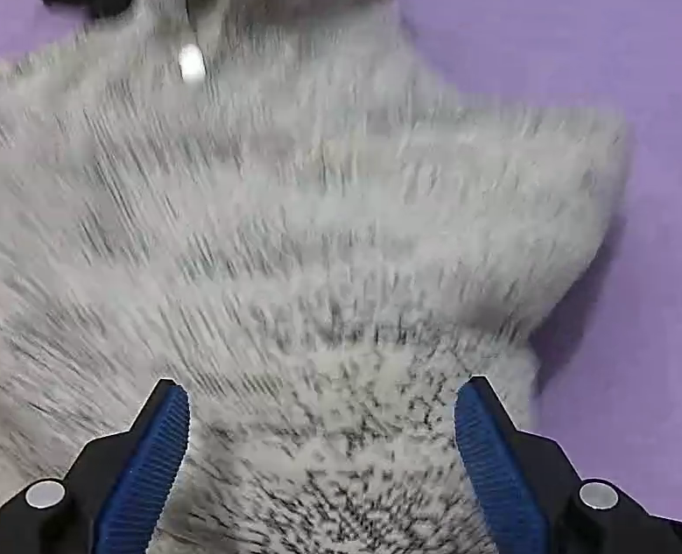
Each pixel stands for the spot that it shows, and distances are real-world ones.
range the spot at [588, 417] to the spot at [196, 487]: 5.9 inches
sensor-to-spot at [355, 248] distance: 7.3 inches
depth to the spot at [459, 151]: 8.6 inches
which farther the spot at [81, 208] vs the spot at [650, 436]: the spot at [81, 208]
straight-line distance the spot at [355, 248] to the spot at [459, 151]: 2.7 inches
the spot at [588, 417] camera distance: 7.6 inches
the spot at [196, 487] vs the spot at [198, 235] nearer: the spot at [196, 487]
